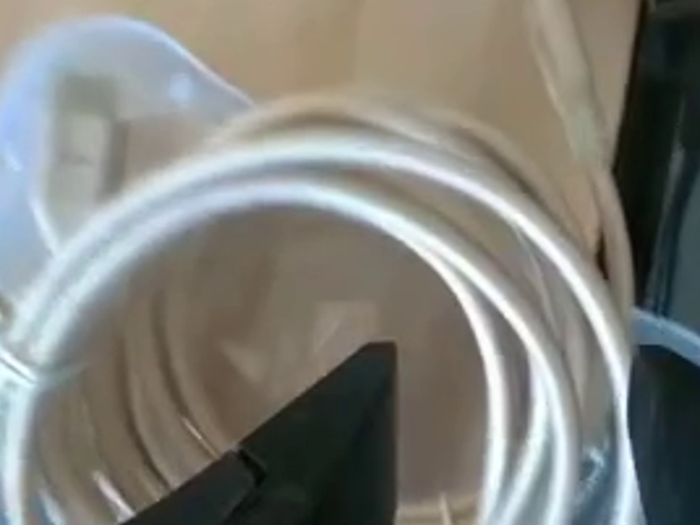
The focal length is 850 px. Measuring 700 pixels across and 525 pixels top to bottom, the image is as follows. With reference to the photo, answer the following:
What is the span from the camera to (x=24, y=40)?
26.6 cm

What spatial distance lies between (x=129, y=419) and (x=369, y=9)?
0.148 m

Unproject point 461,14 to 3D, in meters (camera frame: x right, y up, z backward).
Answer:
(0.038, 0.084, -0.281)

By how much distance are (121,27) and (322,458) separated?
8.83 inches

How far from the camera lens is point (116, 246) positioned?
190 mm

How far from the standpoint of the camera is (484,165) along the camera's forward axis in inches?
7.55

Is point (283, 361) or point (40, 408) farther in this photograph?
point (283, 361)

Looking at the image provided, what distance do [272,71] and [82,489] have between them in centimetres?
13.8

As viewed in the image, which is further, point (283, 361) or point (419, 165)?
point (283, 361)

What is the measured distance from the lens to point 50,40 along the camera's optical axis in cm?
26.7

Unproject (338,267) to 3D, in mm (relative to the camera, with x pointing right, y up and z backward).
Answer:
(-3, -2, -278)

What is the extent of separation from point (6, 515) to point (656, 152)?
0.736ft

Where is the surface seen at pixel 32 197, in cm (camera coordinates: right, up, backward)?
(-7.2, 1.5, -20.2)

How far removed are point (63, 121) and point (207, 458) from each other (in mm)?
101

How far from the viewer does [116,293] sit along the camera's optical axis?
0.204 meters

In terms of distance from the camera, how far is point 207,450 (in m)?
0.246

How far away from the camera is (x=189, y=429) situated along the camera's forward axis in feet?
0.798

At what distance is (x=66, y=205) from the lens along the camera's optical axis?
202 millimetres

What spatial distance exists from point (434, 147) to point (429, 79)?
10.0cm

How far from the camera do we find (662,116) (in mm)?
279
